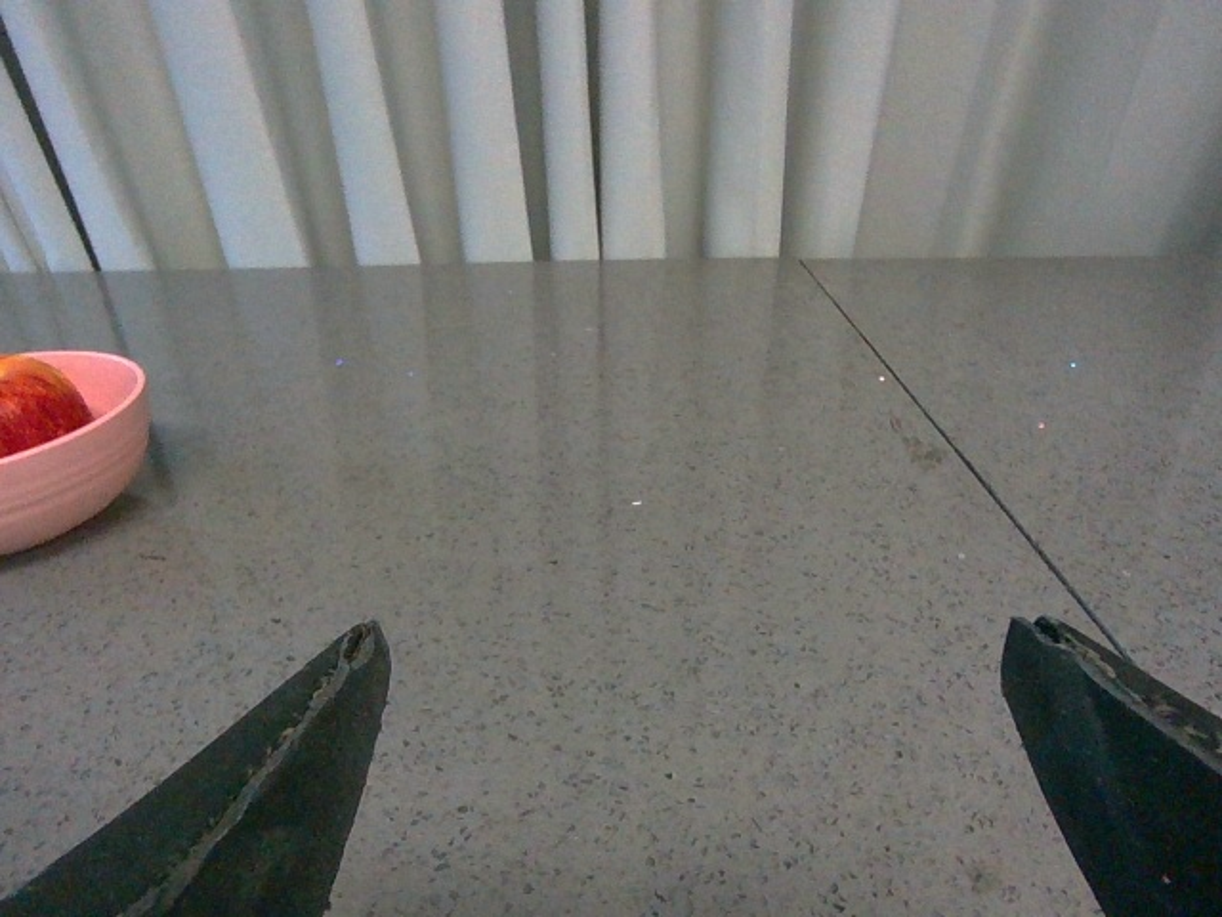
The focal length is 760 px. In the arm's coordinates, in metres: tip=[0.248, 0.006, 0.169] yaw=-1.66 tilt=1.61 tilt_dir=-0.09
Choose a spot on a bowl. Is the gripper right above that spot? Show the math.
Bowl: at (58, 478)
Where the gripper would land: below the picture
Gap right in the picture: about -0.231 m
Gap up in the picture: about 0.184 m
Picture right, in the arm's axes = (cos(yaw), sin(yaw)) = (cos(-1.66), sin(-1.66)) = (-0.089, -0.996)
Picture up, in the arm's axes = (-sin(yaw), cos(yaw)) = (0.996, -0.089)
Move = gap right * picture right + gap up * picture up = -0.231 * (-0.089, -0.996) + 0.184 * (0.996, -0.089) = (0.204, 0.214) m
New position = tip + move = (0.248, 0.006) + (0.204, 0.214) = (0.452, 0.220) m
Distance to move = sqrt(0.204^2 + 0.214^2) = 0.296 m
Lined up (within 0.02 m)? 0.296 >= 0.02, so no
